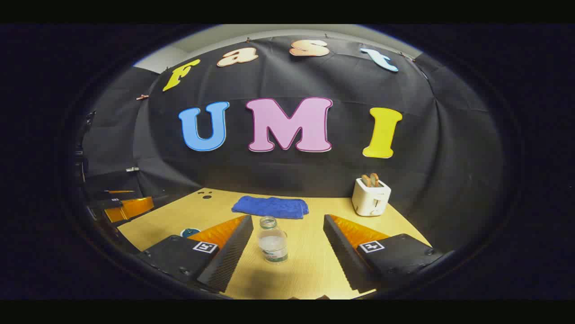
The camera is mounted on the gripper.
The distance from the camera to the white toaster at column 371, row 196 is 47.6cm.
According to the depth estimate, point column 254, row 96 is 59.1cm from the camera.
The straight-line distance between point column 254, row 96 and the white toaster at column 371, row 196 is 71.5cm.
